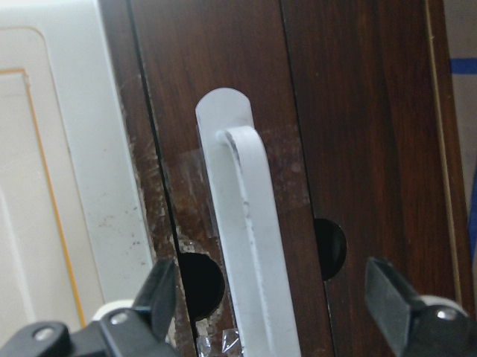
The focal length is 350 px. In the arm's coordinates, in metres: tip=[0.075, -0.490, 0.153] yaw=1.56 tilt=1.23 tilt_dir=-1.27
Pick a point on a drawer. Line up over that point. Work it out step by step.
Drawer: at (350, 134)
Where the gripper would land: (269, 261)
Gap right in the picture ~ -0.053 m (as if seen from straight overhead; perspective puts the point's pixel right of the landing spot)
Gap up in the picture ~ 0.032 m
Picture right, in the arm's axes = (cos(yaw), sin(yaw)) = (cos(1.56), sin(1.56)) = (0.011, 1.000)
Picture up, in the arm's axes = (-sin(yaw), cos(yaw)) = (-1.000, 0.011)
Move = gap right * picture right + gap up * picture up = -0.053 * (0.011, 1.000) + 0.032 * (-1.000, 0.011) = (-0.033, -0.053) m
Target = tip + move = (0.075, -0.490) + (-0.033, -0.053) = (0.042, -0.543) m
Length of the move = sqrt((-0.033)**2 + (-0.053)**2) = 0.062 m
Already lined up (within 0.02 m)? 0.062 >= 0.02, so no
